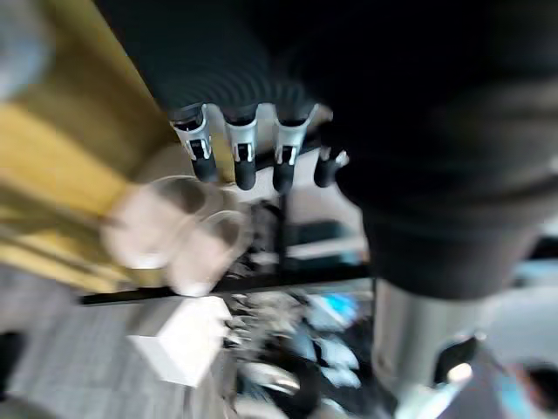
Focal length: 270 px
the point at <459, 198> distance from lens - 0.10 m
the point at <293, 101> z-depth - 0.07 m
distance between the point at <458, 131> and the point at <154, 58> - 0.08 m
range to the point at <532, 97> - 0.06 m
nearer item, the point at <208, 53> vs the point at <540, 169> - the point at <208, 53>
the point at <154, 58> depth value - 0.06 m
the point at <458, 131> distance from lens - 0.07 m
